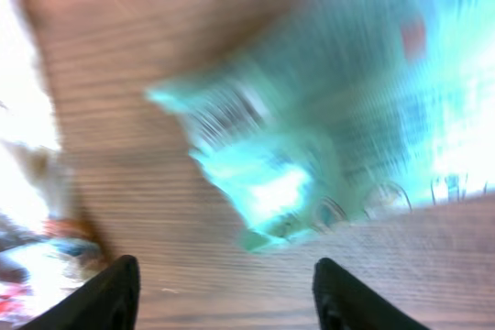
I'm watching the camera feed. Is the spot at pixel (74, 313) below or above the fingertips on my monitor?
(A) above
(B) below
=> (B)
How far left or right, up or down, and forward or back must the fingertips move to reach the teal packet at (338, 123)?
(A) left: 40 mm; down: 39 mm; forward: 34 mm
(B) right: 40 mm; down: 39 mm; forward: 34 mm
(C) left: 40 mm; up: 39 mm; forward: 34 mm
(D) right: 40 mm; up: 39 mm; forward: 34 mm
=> (D)
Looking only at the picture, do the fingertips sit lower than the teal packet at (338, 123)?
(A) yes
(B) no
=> (A)
